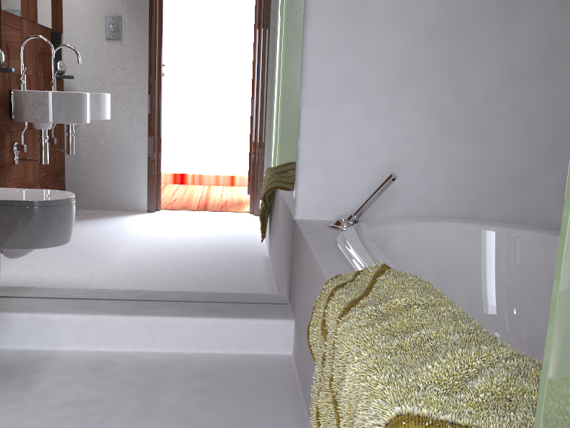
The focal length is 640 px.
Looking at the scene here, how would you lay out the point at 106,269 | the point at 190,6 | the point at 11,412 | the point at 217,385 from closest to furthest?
the point at 11,412 < the point at 217,385 < the point at 190,6 < the point at 106,269

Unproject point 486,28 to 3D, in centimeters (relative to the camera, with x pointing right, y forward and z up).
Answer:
(71, 228, 65)

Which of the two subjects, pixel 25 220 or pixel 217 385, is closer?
pixel 217 385

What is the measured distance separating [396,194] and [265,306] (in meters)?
0.64

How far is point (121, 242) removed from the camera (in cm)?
229

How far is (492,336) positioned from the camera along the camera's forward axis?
1046 mm

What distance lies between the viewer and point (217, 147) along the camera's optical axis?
225cm

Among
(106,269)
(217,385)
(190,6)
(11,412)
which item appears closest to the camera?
(11,412)

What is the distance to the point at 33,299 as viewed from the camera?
7.51 ft

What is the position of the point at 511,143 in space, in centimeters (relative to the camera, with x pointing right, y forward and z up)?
(83, 236, 26)

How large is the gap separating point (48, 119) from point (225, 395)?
1118 millimetres

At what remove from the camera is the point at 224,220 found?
7.56ft

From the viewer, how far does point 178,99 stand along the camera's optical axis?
2214mm

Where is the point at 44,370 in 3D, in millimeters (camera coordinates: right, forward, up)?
(-766, 2000, -498)

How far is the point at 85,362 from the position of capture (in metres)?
2.08

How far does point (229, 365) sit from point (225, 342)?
0.38 feet

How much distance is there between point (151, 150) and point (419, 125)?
0.97 metres

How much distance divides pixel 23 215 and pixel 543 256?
1787 millimetres

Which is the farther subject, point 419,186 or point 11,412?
point 419,186

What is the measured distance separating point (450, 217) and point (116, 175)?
123 cm

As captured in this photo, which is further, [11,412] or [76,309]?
[76,309]

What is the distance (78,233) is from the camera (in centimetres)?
227

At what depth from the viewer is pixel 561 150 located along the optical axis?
94.0 inches
